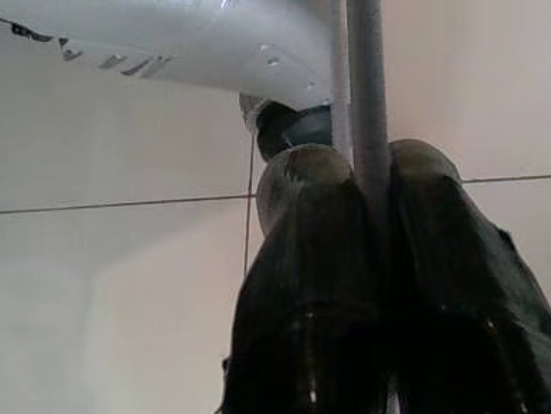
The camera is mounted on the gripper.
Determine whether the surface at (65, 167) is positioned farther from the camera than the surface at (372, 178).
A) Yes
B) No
A
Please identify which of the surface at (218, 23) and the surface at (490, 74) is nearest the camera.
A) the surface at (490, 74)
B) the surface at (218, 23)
B
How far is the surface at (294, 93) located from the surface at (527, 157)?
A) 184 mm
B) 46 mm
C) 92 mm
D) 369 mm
D
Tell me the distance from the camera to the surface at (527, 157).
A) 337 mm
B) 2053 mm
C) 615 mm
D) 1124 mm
C
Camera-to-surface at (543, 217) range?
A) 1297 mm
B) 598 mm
B
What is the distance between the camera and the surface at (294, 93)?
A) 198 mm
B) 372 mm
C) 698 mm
B
